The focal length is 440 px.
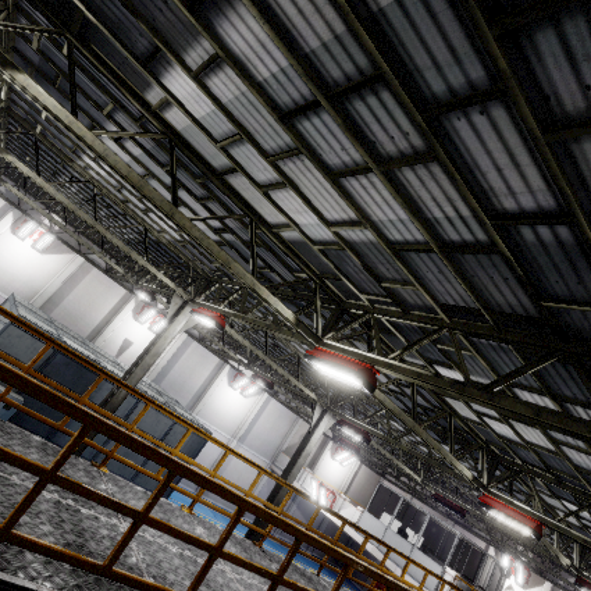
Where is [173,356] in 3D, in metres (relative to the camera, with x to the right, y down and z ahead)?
(-7.94, 3.84, 31.39)

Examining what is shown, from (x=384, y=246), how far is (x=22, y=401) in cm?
1690

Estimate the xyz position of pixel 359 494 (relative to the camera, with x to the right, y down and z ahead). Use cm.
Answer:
(600, 1748, 4166)

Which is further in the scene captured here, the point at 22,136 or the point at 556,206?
the point at 22,136

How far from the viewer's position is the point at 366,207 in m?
5.79

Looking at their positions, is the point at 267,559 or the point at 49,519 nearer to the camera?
the point at 49,519

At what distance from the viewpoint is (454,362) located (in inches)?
344

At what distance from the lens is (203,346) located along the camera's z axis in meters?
32.4

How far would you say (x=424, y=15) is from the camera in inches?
117

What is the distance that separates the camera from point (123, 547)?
4.71 m

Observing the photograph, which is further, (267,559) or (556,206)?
(267,559)

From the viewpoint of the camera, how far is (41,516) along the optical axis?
18.3 feet

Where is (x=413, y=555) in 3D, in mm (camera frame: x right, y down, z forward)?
(6332, 13380, 24362)

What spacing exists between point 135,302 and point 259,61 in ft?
88.0

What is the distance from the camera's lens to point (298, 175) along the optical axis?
617 centimetres

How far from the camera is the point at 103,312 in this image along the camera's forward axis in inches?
1135

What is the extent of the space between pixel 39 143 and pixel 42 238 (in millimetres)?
13212

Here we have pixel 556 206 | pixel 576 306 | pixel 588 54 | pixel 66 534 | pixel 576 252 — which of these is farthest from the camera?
pixel 66 534

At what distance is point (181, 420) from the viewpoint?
9.05 metres

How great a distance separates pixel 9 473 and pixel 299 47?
237 inches

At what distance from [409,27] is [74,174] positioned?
14578mm

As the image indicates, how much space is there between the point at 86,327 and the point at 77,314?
0.94m

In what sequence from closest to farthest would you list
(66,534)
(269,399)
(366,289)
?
(66,534) → (366,289) → (269,399)
